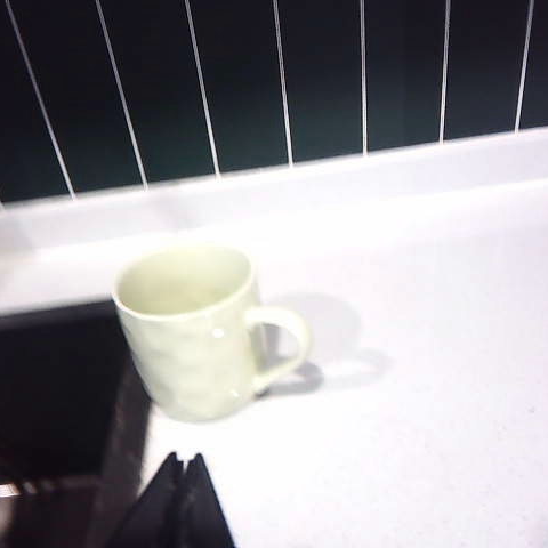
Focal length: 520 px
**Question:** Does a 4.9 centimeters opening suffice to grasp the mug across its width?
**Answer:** no

